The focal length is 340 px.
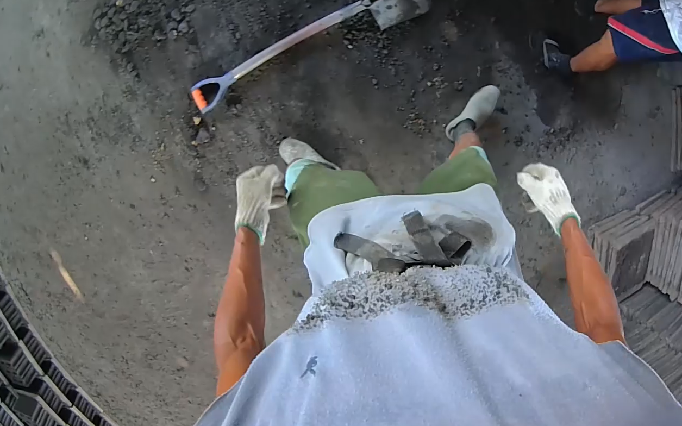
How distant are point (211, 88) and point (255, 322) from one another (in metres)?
0.943

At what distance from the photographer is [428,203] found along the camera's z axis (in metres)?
0.448

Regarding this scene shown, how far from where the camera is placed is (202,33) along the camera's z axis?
3.323 ft

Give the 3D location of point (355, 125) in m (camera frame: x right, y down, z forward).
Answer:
(0.051, -0.314, 1.177)

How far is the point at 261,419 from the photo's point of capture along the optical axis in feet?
0.670

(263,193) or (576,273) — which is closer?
(576,273)

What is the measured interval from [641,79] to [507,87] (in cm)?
77.8

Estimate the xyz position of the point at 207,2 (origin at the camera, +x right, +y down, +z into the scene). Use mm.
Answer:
(-520, -748, 974)

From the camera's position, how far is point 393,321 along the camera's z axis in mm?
257

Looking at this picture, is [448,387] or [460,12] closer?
[448,387]

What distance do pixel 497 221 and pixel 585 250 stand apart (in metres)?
0.171

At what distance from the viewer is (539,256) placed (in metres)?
1.307

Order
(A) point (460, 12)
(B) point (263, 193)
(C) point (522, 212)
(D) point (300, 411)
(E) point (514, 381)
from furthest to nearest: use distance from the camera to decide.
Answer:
(C) point (522, 212)
(A) point (460, 12)
(B) point (263, 193)
(D) point (300, 411)
(E) point (514, 381)

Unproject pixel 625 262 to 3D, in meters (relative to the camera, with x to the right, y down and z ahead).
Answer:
(1.309, 0.259, 1.129)

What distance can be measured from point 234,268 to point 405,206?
26.5cm

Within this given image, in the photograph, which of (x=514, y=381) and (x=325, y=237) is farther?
(x=325, y=237)

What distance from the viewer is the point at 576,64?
921 mm

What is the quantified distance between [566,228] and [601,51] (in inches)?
30.34

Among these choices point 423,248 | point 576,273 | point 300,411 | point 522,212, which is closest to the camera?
point 300,411

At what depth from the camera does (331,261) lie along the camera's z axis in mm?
456

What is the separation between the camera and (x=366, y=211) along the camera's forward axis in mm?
496

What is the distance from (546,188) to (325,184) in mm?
412

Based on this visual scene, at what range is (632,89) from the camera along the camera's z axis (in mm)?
1045
